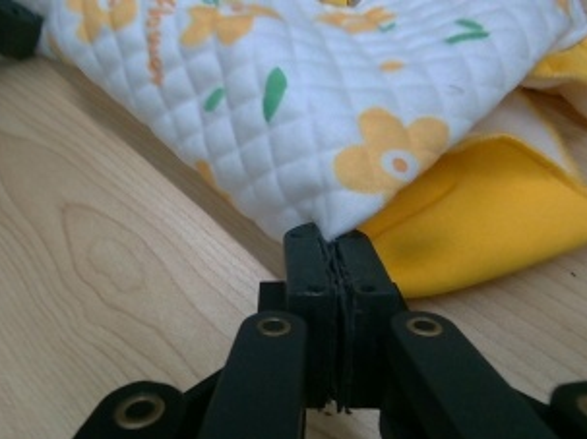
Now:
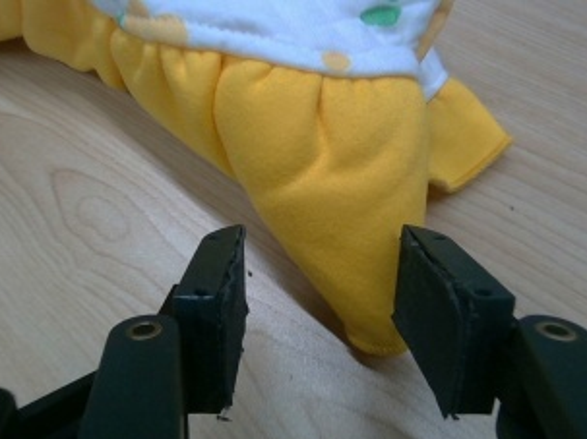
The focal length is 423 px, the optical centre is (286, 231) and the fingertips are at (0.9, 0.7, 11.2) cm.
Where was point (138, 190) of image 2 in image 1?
[155, 233]
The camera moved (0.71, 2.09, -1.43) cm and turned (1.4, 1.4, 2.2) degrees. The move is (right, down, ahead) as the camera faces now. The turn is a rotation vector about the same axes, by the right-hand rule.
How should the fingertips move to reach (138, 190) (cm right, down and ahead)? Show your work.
Same point in image 1: (155, 233)
Lens distortion: small
With the camera's turn undone = (155, 233) rotated by (-1.4, -1.4, -2.2) degrees = (144, 249)
Shift in y = 249 - 190 = 59 px
Pixels from centre = 249 - 231 = 18 px
Depth = (focal length * move down - pixels from centre * move ahead) / shift = (423 * 2.09 - 18 * (-1.43)) / 59 = (884.07 - (-25.74)) / 59 = 909.81 / 59 = 15.4 cm
Right of the camera = (x - centre x) * depth / focal length = (138 - 286) * 15.4 / 423 = -5.4 cm
Down from the camera = (y - centre y) * depth / focal length = (190 - 231) * 15.4 / 423 = -1.5 cm
From the fingertips = (right, down, depth) - fingertips = (-5.4, -1.5, 15.4) - (0.9, 0.7, 11.2) = (-6.3, -2.2, 4.2) cm
Between the fingers? no
